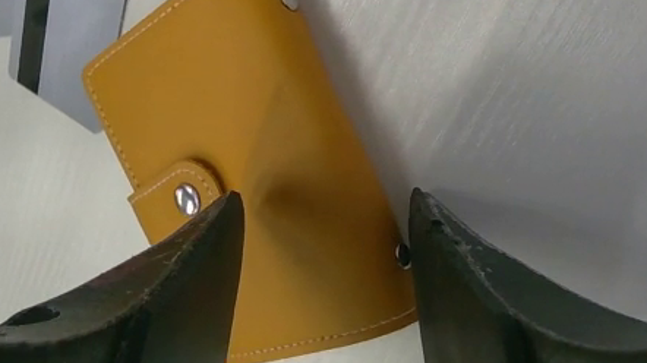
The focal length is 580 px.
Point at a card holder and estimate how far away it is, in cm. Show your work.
Position in the image: (215, 101)
Edges: (167, 1), (326, 347)
Size in the image = sqrt((326 - 167)^2 + (347 - 1)^2) = 381 px
True size: about 10.3 cm
Depth = focal length * true size / size in the image = 580 * 10.3 / 381 = 15.7 cm
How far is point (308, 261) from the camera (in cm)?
14.9
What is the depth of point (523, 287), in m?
0.088
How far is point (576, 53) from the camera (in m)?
0.126
